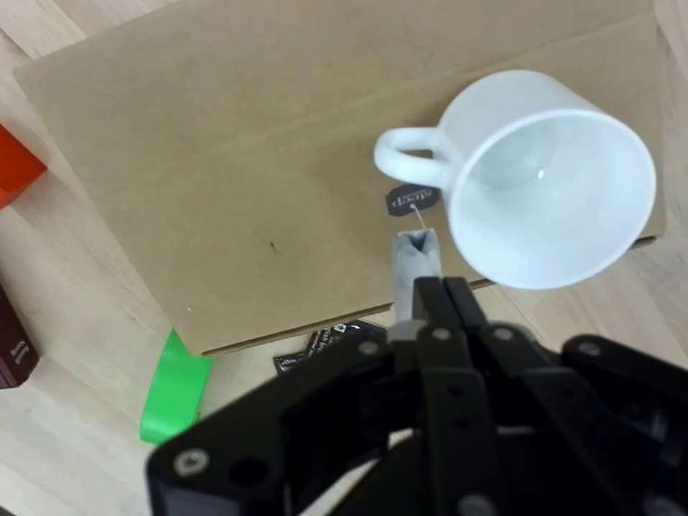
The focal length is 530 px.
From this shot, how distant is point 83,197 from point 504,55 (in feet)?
1.058

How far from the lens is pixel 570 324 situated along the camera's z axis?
44.6 cm

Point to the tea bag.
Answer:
(415, 261)

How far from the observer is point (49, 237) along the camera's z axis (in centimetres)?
42.8

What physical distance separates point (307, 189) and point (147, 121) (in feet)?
0.311

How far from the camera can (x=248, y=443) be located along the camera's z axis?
0.090 meters

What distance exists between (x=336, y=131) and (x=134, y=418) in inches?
15.07

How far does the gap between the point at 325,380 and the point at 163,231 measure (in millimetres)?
246

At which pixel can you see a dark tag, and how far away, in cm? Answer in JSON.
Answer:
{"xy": [411, 199], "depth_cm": 30.3}

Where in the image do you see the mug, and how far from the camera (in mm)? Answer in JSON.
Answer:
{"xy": [553, 193], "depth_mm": 256}

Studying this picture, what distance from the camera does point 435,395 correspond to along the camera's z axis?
0.095 m

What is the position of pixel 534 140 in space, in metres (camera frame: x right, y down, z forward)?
(0.095, -0.058, 0.260)

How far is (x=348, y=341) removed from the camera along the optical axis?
0.394 ft

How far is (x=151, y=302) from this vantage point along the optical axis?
0.453 m

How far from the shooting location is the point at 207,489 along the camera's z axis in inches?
3.17

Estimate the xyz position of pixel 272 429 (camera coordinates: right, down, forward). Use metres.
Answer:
(-0.013, 0.030, 0.093)

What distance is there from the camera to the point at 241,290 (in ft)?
1.124

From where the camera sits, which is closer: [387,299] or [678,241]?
[387,299]

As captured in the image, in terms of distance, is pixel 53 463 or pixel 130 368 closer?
pixel 130 368

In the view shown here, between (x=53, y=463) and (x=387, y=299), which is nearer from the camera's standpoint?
(x=387, y=299)
